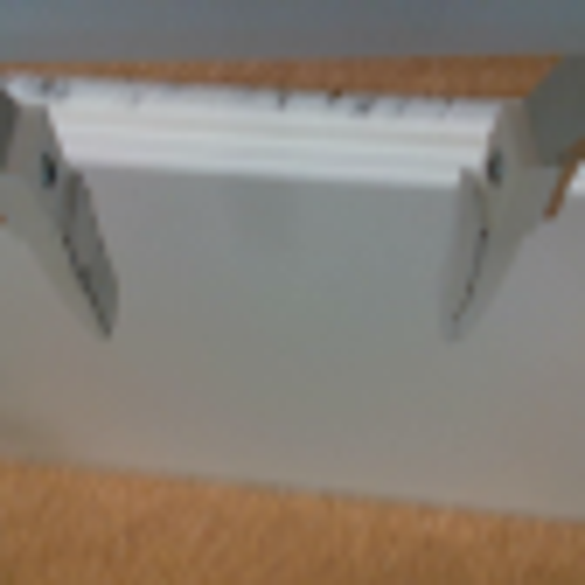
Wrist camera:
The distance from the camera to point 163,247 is 32cm.
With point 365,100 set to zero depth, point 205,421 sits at 11cm.
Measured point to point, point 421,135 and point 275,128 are 6cm apart.
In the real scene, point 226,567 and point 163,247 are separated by 20cm, point to point.
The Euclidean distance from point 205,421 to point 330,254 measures 15cm.
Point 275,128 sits 30cm from the camera.
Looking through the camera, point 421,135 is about 30cm away.
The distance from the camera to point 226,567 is 42cm.
